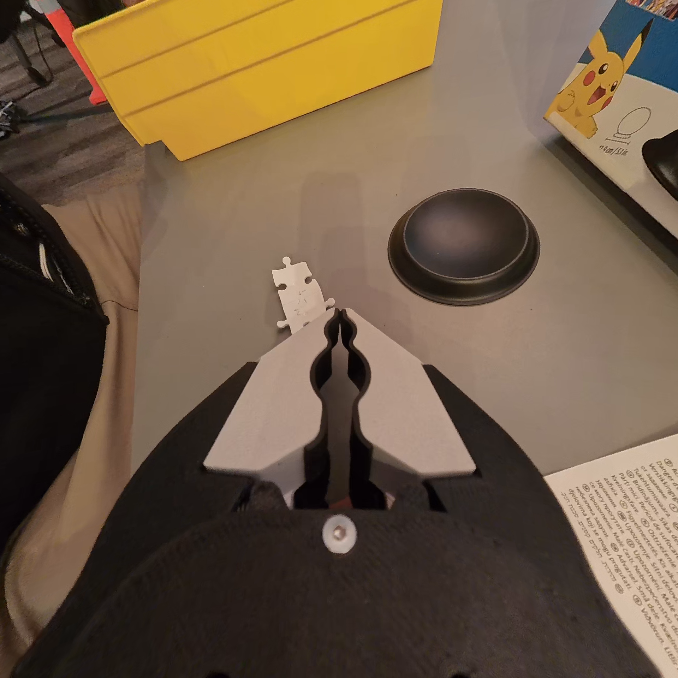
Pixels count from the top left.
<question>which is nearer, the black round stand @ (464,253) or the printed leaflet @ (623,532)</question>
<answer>The printed leaflet</answer>
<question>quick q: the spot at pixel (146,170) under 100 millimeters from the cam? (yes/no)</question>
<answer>No</answer>
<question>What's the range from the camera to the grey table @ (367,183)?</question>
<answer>22.7 centimeters</answer>
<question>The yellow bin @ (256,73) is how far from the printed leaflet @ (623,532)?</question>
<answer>37.6 centimeters</answer>
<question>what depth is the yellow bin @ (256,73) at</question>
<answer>24.0 centimeters</answer>
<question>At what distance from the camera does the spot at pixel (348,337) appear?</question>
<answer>12.3 centimeters</answer>
